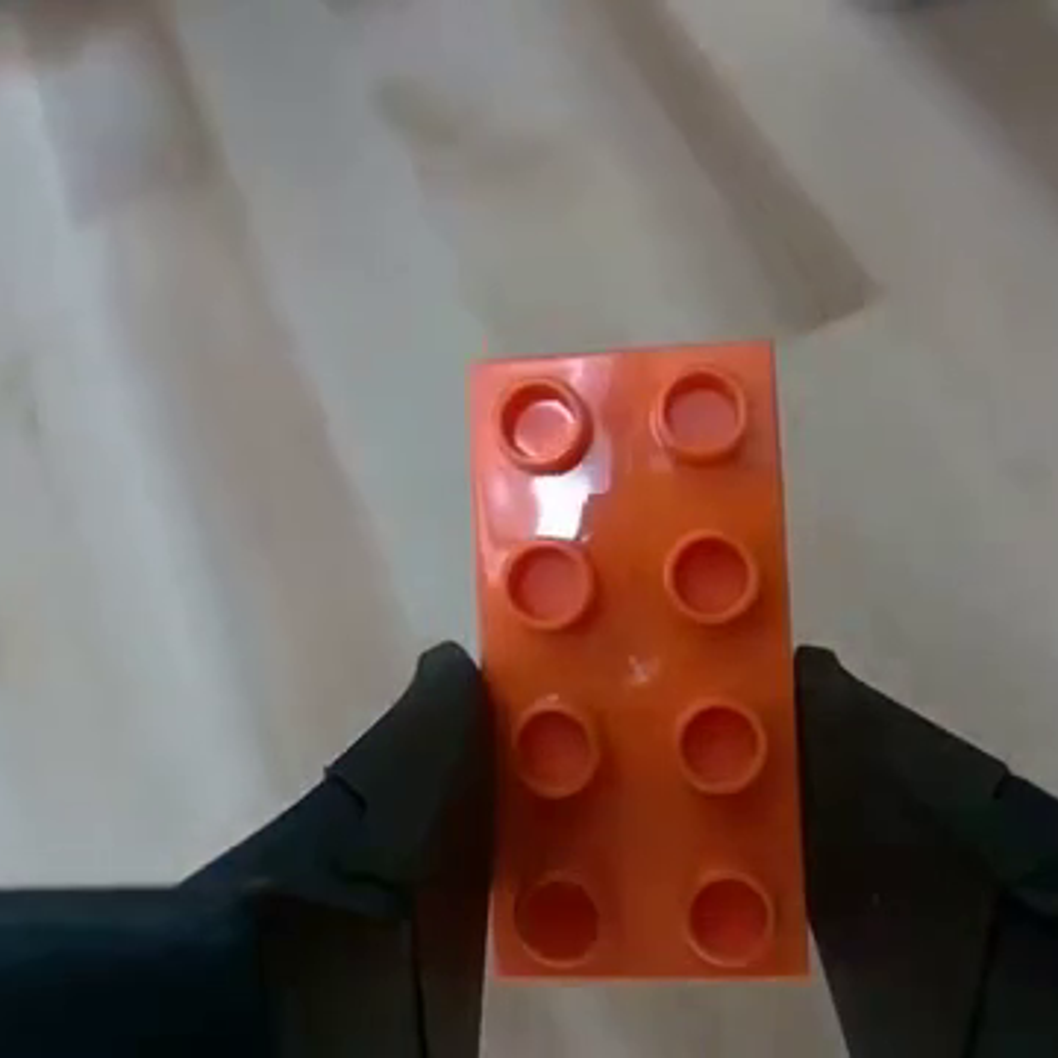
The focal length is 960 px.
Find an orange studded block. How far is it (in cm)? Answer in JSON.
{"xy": [624, 439], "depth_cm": 9.9}
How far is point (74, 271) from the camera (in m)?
0.237
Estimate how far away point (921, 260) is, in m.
0.221
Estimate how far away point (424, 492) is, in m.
0.207
